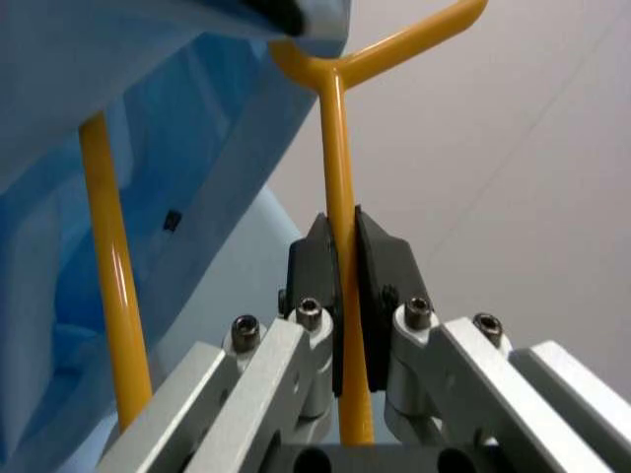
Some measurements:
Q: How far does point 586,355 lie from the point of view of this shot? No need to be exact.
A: Roughly 55 centimeters from the viewpoint.
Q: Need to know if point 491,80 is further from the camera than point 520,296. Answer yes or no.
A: Yes
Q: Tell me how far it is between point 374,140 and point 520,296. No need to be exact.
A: approx 41 centimeters
